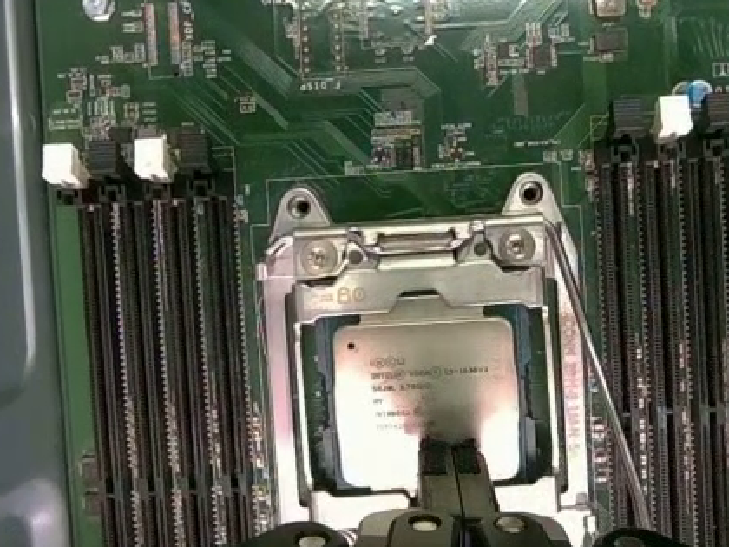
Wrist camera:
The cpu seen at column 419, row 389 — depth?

Roughly 0.162 m from the viewpoint.

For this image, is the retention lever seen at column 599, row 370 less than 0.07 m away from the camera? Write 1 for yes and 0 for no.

0

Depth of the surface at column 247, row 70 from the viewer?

I'd estimate 0.169 m.

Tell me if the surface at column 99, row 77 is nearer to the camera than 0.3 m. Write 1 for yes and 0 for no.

1

